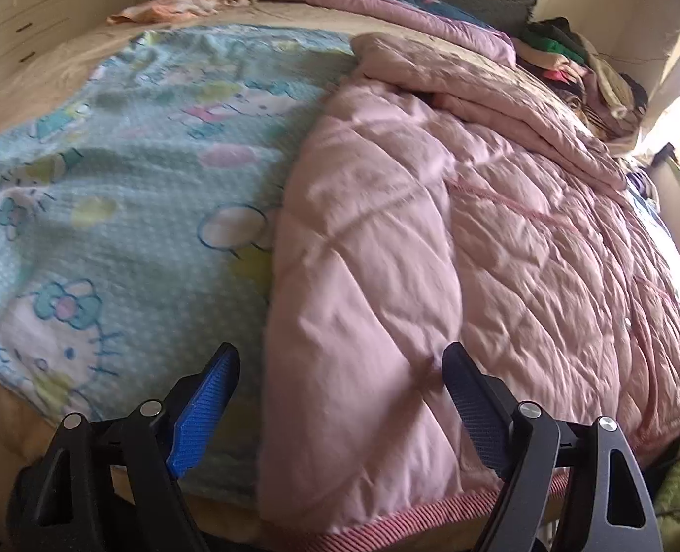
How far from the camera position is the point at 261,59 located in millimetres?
336

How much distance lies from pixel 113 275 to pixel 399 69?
1.045 feet

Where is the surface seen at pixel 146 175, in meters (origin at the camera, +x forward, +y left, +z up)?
(0.156, 0.122, 0.063)

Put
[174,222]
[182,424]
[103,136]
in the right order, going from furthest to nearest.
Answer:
[103,136], [174,222], [182,424]

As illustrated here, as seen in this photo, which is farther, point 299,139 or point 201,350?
point 299,139

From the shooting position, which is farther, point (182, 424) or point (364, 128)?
point (364, 128)

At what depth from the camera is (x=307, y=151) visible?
17.5 centimetres

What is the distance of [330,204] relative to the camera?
0.139 meters

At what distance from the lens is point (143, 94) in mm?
221

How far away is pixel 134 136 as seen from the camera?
7.26 inches

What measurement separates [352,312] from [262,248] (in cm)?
6.7

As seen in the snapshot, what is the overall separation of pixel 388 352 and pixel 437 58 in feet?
1.238

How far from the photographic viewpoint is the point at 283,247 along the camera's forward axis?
0.440 ft

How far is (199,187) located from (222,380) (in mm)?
118

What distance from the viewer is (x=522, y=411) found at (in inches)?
2.59

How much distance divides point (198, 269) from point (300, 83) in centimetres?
24.8

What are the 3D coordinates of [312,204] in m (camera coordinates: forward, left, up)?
(0.140, 0.013, 0.034)

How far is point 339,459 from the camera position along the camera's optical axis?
86mm

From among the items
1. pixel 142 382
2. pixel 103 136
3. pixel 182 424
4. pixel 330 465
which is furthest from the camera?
pixel 103 136

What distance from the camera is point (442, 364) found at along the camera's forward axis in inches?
4.35

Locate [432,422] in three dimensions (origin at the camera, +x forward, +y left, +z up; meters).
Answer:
(0.104, -0.036, -0.057)

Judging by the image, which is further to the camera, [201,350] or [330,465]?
[201,350]

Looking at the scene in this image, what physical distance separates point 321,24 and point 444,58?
0.496 meters
